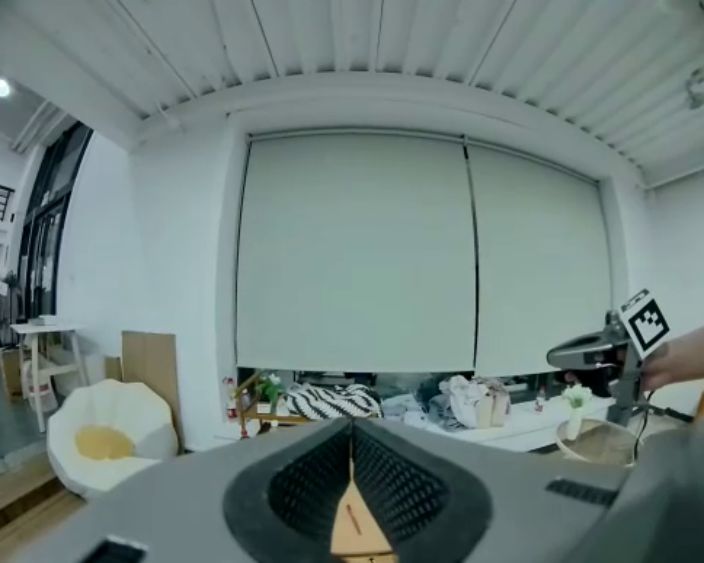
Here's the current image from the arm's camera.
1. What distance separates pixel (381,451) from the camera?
~3.0 inches
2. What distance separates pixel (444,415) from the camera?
~50.2 inches
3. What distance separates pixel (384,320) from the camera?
~58.0 inches
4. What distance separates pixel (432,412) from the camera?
~55.0 inches
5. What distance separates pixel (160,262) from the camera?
~53.1 inches
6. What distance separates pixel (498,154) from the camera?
~64.4 inches
